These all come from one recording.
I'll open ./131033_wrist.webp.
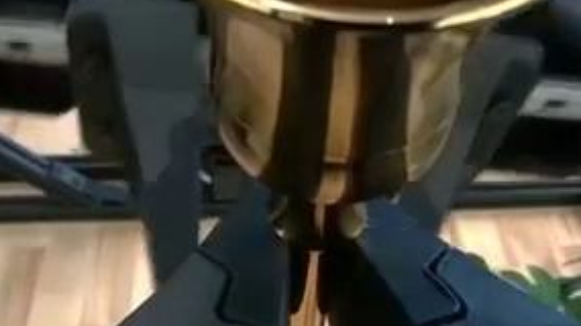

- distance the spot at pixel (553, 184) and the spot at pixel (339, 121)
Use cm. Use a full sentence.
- distance from the spot at pixel (553, 184) to the spot at pixel (339, 121) is roughly 65.7 centimetres
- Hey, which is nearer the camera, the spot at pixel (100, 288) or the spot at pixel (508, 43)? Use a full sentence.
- Of the spot at pixel (100, 288) and the spot at pixel (508, 43), the shallower in depth is the spot at pixel (508, 43).
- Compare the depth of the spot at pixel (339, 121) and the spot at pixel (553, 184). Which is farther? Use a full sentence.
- Ranking the spot at pixel (339, 121) and the spot at pixel (553, 184) by depth, the farther comes out as the spot at pixel (553, 184).
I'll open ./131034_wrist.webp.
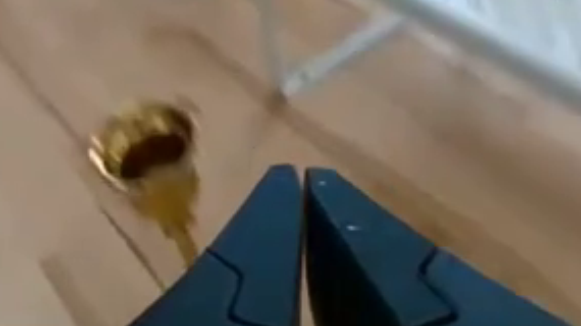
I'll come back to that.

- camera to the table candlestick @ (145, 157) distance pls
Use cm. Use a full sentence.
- The distance from the camera to the table candlestick @ (145, 157) is 19.8 centimetres.
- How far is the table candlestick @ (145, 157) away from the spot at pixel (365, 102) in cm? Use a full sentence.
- Between the table candlestick @ (145, 157) and the spot at pixel (365, 102), the distance is 24.3 centimetres.
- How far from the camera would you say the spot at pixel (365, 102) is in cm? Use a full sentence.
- From the viewpoint of this photo, the spot at pixel (365, 102) is 42.0 centimetres away.
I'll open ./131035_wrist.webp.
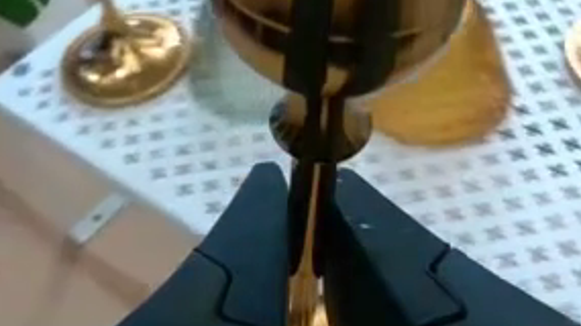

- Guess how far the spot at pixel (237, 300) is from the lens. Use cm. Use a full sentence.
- Measured from the camera, the spot at pixel (237, 300) is 6.6 centimetres away.
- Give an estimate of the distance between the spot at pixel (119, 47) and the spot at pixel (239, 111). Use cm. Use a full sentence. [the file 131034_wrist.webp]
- A straight line from the spot at pixel (119, 47) to the spot at pixel (239, 111) would be 11.7 centimetres long.
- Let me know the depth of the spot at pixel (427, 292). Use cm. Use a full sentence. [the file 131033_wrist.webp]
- The camera sees the spot at pixel (427, 292) at a depth of 6.9 centimetres.
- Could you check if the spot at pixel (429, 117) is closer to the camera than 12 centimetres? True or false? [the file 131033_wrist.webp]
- True
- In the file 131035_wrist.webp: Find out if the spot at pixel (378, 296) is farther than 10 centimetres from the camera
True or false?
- False
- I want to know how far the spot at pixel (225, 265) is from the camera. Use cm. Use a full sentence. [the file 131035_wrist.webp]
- In camera coordinates, the spot at pixel (225, 265) has a depth of 7.3 centimetres.
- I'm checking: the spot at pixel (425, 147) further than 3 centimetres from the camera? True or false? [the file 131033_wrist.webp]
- True
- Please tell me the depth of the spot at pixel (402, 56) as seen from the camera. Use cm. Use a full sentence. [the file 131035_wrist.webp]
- The range from the camera to the spot at pixel (402, 56) is 8.3 centimetres.
